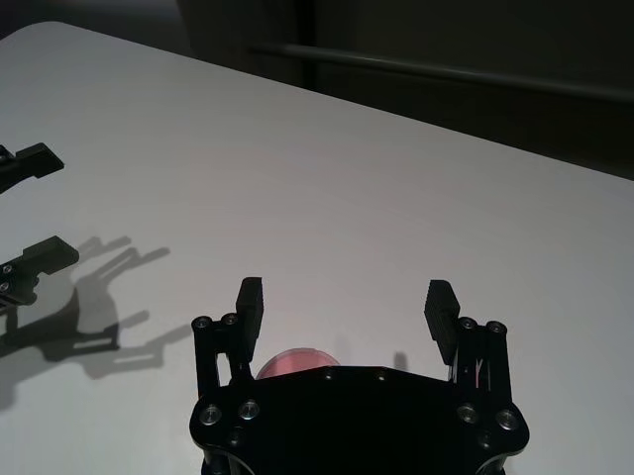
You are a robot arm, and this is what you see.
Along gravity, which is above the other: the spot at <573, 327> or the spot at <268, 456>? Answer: spot at <268, 456>
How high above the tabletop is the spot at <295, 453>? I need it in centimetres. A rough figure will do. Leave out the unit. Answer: 18
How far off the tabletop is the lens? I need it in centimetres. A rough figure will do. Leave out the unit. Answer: 29
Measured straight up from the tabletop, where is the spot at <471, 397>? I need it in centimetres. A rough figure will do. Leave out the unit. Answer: 17
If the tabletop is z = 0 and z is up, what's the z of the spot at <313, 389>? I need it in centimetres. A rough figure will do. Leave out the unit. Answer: 17
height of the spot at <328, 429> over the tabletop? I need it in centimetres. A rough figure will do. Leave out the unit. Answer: 18
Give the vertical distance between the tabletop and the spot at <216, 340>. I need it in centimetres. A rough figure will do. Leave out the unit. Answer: 16
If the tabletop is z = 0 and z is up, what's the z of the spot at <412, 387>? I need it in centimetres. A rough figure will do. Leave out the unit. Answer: 17
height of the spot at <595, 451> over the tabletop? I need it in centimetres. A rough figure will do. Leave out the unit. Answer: 0
